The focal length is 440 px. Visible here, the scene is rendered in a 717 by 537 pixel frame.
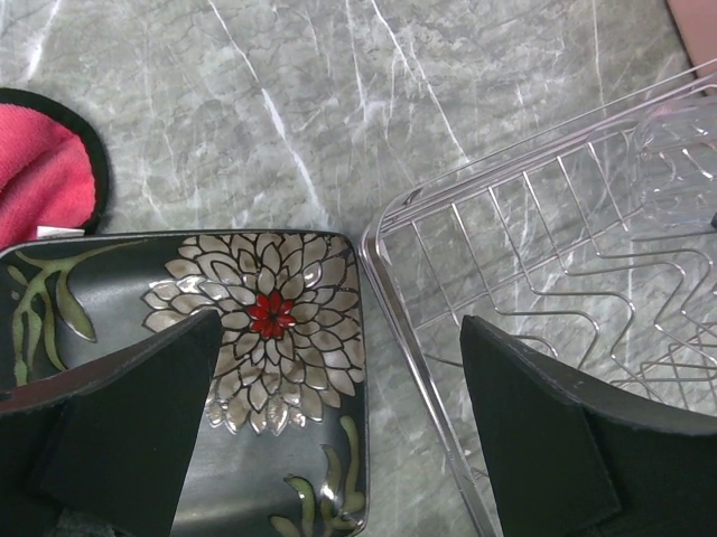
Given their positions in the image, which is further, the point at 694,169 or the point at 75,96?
the point at 694,169

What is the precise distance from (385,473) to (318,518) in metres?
0.056

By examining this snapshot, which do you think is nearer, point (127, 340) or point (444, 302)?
point (127, 340)

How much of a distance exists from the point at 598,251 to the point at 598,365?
0.090 metres

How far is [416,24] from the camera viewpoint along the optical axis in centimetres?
30.2

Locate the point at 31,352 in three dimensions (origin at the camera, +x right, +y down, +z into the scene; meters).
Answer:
(-0.171, 0.043, 0.228)

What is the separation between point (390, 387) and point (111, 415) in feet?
0.760

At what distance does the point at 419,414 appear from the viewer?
0.306 metres

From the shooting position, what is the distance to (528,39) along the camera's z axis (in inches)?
12.79

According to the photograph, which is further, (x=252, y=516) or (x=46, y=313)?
(x=252, y=516)

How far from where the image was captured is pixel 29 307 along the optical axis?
8.87 inches

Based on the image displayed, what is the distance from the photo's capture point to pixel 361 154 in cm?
29.3

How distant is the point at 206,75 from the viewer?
0.268 meters

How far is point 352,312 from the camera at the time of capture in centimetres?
26.6

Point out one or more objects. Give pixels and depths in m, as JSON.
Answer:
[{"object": "square dark plate", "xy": [269, 335], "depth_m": 0.269}]

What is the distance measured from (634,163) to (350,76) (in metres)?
0.241

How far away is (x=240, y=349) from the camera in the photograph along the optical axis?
266 mm

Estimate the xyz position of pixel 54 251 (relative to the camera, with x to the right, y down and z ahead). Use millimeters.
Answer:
(-156, -10, 224)
